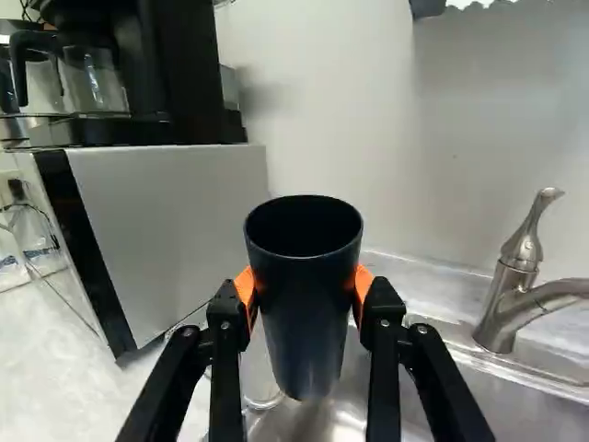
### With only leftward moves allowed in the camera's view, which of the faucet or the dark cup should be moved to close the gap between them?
the faucet

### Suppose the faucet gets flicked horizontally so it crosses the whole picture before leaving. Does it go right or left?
left

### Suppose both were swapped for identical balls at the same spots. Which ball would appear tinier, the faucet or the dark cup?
the faucet

